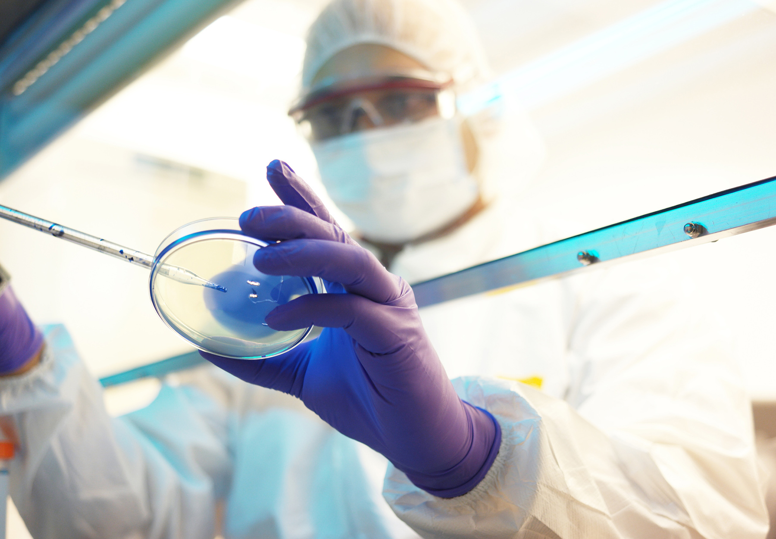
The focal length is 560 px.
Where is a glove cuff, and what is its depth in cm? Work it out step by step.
Pixel: (470, 460)
Opposite edges: (435, 496), (497, 421)
Size in pixels = sqrt((497 - 435)^2 + (496 - 421)^2) = 97 px
Physical size ≈ 5.8 cm
Distance = focal length * physical size / size in pixels = 560 * 5.8 / 97 = 33.5 cm
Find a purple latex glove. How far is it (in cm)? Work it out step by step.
Pixel: (362, 349)
Opposite edges: (267, 167), (465, 492)
Size in pixels = sqrt((465 - 267)^2 + (492 - 167)^2) = 381 px
Physical size ≈ 20.2 cm
Distance = focal length * physical size / size in pixels = 560 * 20.2 / 381 = 29.7 cm
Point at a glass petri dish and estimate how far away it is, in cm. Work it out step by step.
Pixel: (217, 306)
Opposite edges: (160, 244), (295, 345)
Size in pixels = sqrt((295 - 160)^2 + (345 - 244)^2) = 169 px
Physical size ≈ 8.2 cm
Distance = focal length * physical size / size in pixels = 560 * 8.2 / 169 = 27.2 cm
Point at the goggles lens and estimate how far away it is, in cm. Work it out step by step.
Pixel: (369, 111)
Opposite edges: (299, 122), (438, 98)
Size in pixels = sqrt((438 - 299)^2 + (122 - 98)^2) = 141 px
Physical size ≈ 13.7 cm
Distance = focal length * physical size / size in pixels = 560 * 13.7 / 141 = 54.4 cm
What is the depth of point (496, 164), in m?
0.610
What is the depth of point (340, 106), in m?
0.564
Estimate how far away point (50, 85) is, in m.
0.640
